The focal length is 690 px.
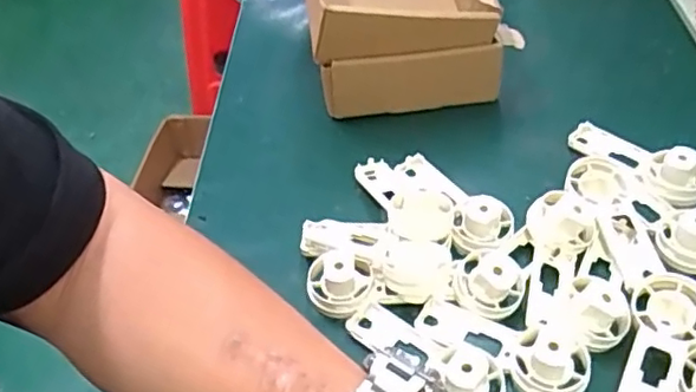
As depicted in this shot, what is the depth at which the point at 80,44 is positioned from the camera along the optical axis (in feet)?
6.117

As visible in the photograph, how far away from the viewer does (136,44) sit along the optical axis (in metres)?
1.764

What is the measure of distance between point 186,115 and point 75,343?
1.187 meters

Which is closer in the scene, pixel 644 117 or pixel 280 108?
pixel 644 117

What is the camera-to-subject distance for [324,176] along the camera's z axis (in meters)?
0.491

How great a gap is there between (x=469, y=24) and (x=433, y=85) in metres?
0.056

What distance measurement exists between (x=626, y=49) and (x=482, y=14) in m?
0.155

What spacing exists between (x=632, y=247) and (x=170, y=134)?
4.083 ft

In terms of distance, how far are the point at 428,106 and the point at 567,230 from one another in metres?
0.166

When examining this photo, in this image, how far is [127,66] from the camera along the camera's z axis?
175.2cm

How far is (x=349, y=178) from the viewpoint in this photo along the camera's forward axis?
486 mm

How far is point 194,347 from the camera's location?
0.335 meters

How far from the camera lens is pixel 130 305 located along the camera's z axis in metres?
0.348

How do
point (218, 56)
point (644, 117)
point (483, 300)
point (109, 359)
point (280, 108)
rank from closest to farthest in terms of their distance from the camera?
1. point (109, 359)
2. point (483, 300)
3. point (644, 117)
4. point (280, 108)
5. point (218, 56)

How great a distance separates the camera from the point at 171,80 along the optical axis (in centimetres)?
164.4

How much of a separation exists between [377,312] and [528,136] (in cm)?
19.4

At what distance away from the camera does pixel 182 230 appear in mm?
389

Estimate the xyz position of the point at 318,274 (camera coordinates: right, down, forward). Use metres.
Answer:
(-0.018, 0.047, 0.416)

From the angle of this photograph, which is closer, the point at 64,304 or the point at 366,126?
the point at 64,304

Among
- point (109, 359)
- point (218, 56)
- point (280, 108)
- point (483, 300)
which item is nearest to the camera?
point (109, 359)

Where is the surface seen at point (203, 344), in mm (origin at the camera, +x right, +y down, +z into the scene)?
(-70, 71, 336)

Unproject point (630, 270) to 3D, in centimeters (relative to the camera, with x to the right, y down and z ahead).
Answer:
(16.6, 4.4, 41.5)

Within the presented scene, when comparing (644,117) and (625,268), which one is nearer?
(625,268)
